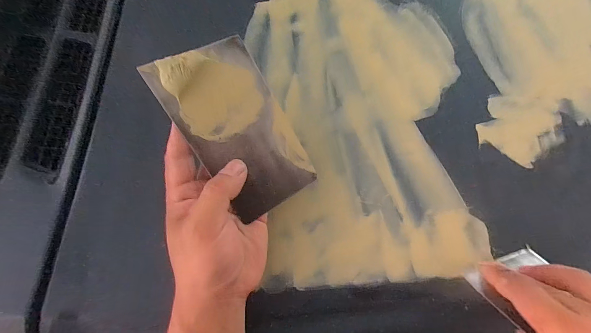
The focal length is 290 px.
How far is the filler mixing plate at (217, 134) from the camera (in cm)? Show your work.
Opposite edges: (185, 51), (285, 200)
Real size: about 13.8 cm
Size in the image = sqrt((285 - 185)^2 + (200 - 51)^2) = 179 px
Distance = focal length * real size / size in the image = 290 * 13.8 / 179 = 22.4 cm
